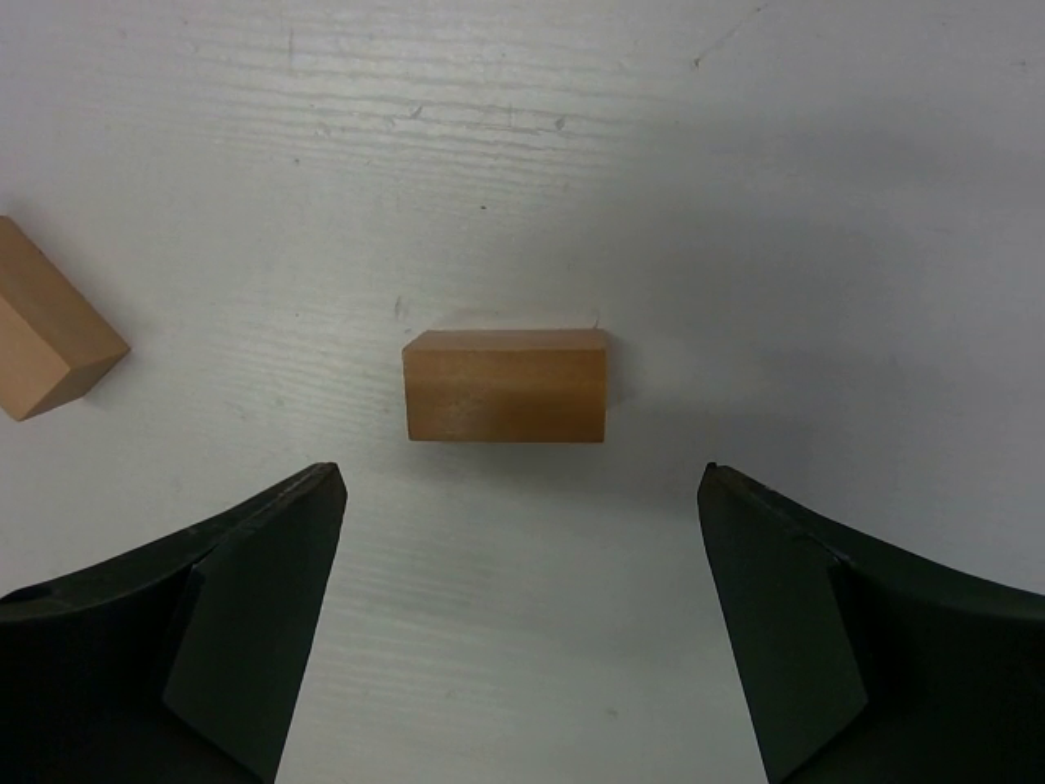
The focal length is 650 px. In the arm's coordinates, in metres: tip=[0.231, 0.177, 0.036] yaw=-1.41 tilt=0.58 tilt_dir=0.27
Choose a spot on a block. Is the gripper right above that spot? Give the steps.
Block: at (480, 384)
Where the gripper would land: (521, 458)
Offset right in the image ≈ -0.009 m
Offset up in the image ≈ 0.020 m
Image right, in the arm's axes = (cos(yaw), sin(yaw)) = (cos(-1.41), sin(-1.41)) = (0.160, -0.987)
Image up, in the arm's axes = (-sin(yaw), cos(yaw)) = (0.987, 0.160)
Move = offset right × image right + offset up × image up = -0.009 × (0.160, -0.987) + 0.020 × (0.987, 0.160) = (0.018, 0.012) m
New position = tip + move = (0.231, 0.177) + (0.018, 0.012) = (0.249, 0.189) m
Distance to move = √(0.018² + 0.012²) = 0.022 m
Lined up (within 0.02 m)? 0.022 ≥ 0.02, so no
